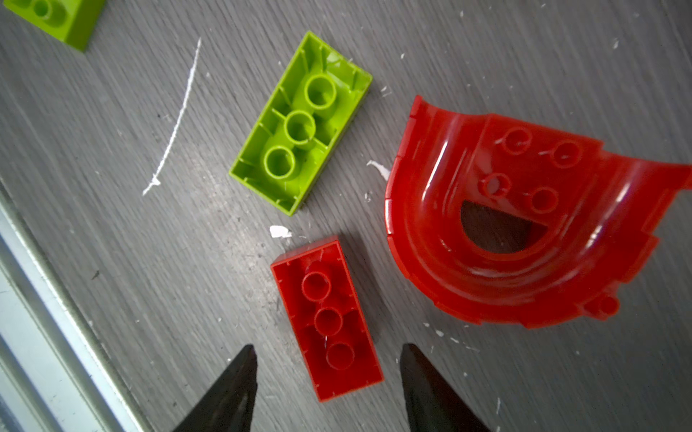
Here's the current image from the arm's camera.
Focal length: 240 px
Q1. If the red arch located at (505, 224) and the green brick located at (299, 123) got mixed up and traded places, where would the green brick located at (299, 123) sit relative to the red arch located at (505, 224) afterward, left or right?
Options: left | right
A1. right

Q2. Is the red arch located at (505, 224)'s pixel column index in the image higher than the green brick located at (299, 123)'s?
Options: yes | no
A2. yes

